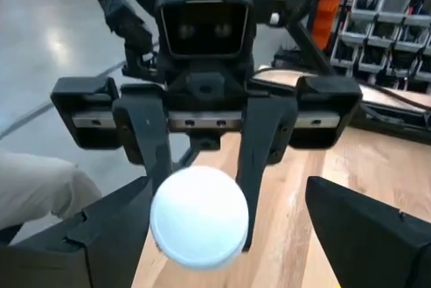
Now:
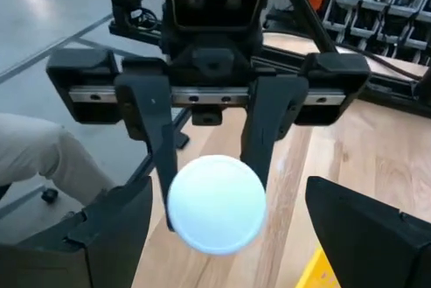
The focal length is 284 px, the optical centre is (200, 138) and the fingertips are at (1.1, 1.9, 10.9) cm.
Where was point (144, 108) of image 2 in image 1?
[140, 129]
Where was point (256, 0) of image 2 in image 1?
[243, 27]
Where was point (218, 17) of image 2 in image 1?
[210, 45]
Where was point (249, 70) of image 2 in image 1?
[242, 94]
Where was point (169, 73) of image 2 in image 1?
[163, 97]
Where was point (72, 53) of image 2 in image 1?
[75, 81]
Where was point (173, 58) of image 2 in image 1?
[169, 84]
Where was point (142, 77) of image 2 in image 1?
[138, 100]
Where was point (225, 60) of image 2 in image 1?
[215, 83]
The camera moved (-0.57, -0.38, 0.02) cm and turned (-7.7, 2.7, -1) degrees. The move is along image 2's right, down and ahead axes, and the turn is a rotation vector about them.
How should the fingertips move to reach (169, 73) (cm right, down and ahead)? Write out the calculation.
Match in image 1: (163, 97)
Lens distortion: too large to triangulate
Estimated depth ≈ 16.9 cm
Right of the camera = (x - centre x) × depth / focal length = (169 - 200) × 16.9 / 284 = -1.8 cm
Down from the camera = (y - centre y) × depth / focal length = (73 - 138) × 16.9 / 284 = -3.9 cm
From the fingertips = (right, down, depth) - fingertips = (-1.8, -3.9, 16.9) - (1.1, 1.9, 10.9) = (-2.9, -5.8, 6.0) cm
Between the fingers? no
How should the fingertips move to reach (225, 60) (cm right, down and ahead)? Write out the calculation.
Match in image 1: (215, 83)
Lens distortion: too large to triangulate
Estimated depth ≈ 16.1 cm
Right of the camera = (x - centre x) × depth / focal length = (225 - 200) × 16.1 / 284 = 1.4 cm
Down from the camera = (y - centre y) × depth / focal length = (60 - 138) × 16.1 / 284 = -4.4 cm
From the fingertips = (right, down, depth) - fingertips = (1.4, -4.4, 16.1) - (1.1, 1.9, 10.9) = (0.3, -6.3, 5.2) cm
Between the fingers? no
